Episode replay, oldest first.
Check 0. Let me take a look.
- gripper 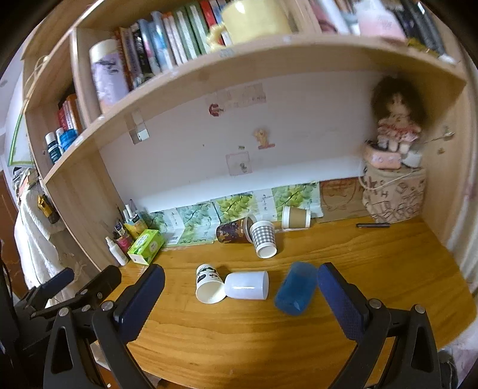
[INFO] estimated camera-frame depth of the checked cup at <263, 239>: 45.8cm
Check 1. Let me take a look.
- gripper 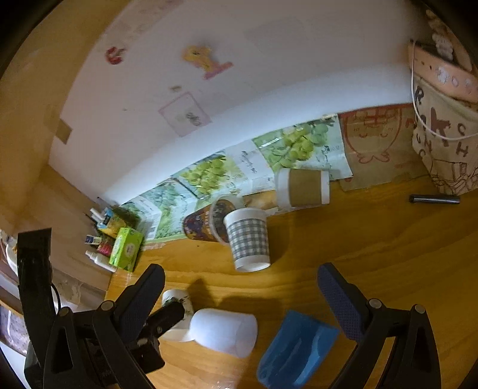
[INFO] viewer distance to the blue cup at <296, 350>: 14.5cm
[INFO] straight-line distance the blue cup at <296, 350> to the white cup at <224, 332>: 9.3cm
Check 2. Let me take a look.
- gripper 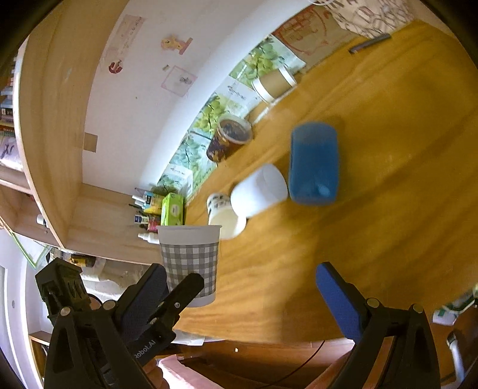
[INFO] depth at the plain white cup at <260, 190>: 26.6cm
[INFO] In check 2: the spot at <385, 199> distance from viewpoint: 16.7cm
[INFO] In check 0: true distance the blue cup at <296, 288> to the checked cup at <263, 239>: 16.8cm
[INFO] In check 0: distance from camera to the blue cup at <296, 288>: 31.5cm
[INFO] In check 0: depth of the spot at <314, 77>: 36.5cm
